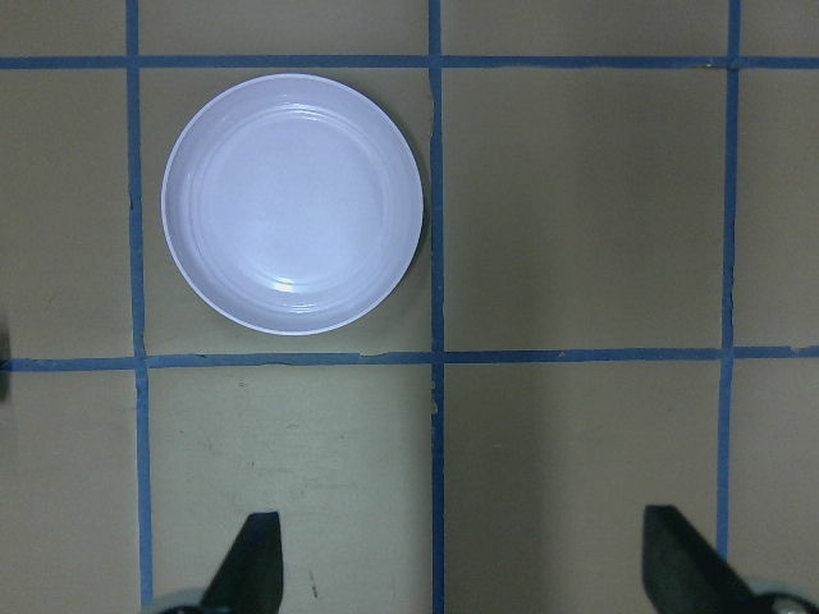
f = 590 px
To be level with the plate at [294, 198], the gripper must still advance 0.33 meters.
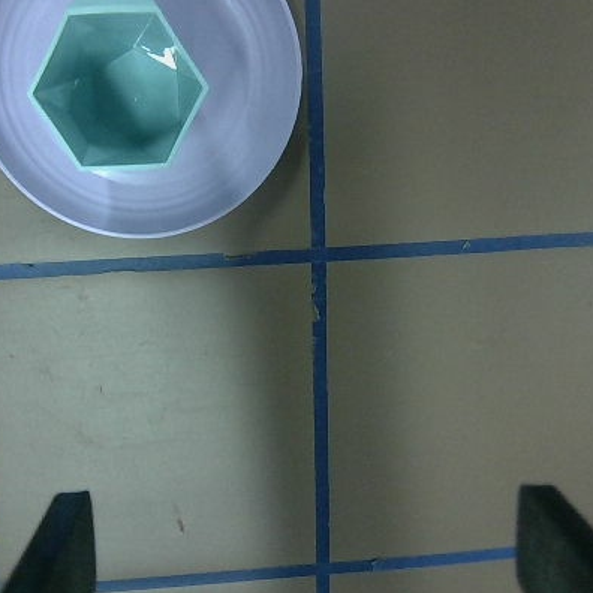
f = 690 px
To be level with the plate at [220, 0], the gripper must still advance 0.29 meters.
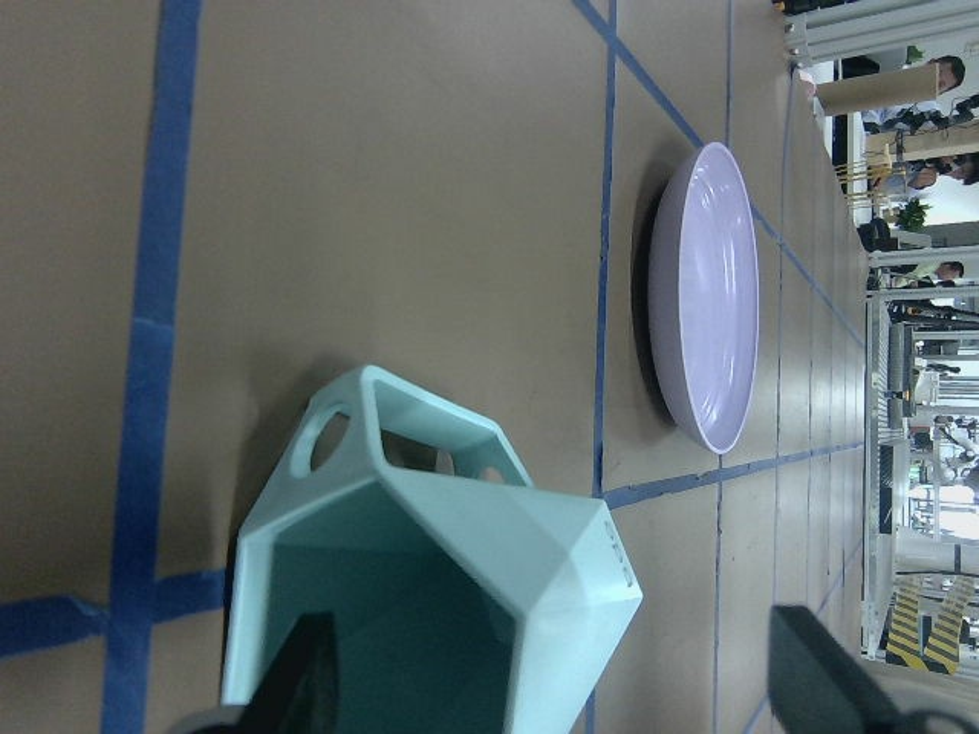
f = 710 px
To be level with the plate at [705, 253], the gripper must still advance 0.35 meters.
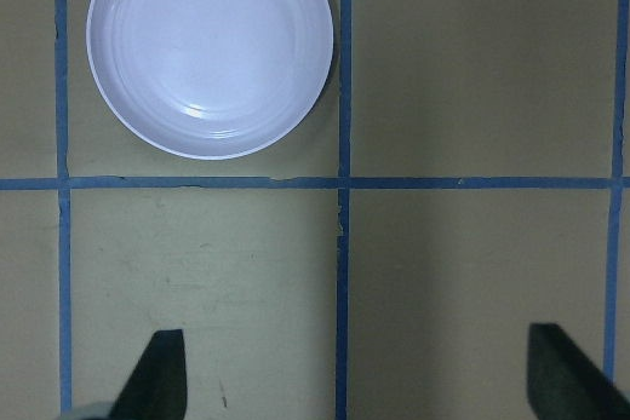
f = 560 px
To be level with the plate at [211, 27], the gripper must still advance 0.33 meters.
